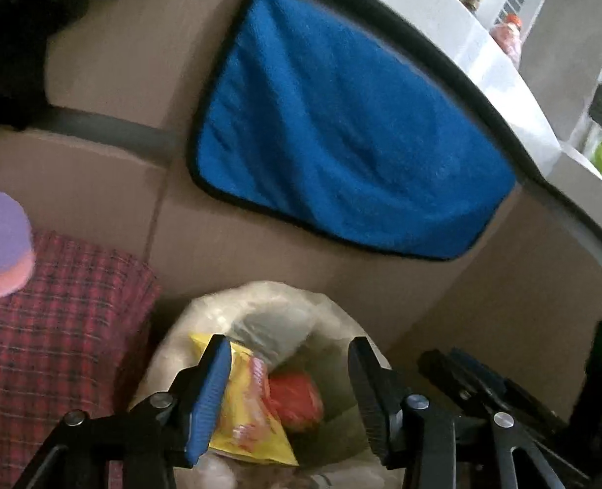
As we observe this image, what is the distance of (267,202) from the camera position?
0.247 meters

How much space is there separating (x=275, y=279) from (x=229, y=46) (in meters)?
0.229

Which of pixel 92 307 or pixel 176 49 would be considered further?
pixel 92 307

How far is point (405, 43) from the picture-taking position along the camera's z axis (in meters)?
0.196

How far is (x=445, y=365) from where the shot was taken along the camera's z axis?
15.0cm

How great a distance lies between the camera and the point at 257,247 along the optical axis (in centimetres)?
28.7

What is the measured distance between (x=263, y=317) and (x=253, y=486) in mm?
168

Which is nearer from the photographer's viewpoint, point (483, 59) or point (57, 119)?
point (57, 119)

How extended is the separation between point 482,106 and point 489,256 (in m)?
0.225

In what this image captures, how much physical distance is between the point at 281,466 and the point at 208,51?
0.940 ft

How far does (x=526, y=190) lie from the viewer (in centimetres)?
33.6

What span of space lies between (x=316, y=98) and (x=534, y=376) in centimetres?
39.4

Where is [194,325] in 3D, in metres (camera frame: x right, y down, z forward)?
(-0.084, 0.064, 0.223)

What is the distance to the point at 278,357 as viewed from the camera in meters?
0.306

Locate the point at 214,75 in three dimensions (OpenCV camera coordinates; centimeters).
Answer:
(-5.6, -11.5, 17.6)

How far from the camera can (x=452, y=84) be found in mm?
226

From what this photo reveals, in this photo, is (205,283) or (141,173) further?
(205,283)

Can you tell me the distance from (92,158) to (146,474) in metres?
0.232

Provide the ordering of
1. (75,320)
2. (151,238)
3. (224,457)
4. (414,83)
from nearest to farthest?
(224,457), (75,320), (414,83), (151,238)

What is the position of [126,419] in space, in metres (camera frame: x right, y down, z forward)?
(-0.047, 0.047, 0.062)

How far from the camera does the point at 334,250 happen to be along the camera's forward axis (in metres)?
0.315

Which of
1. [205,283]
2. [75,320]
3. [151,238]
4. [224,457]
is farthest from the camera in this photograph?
[205,283]

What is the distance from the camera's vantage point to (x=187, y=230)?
257mm
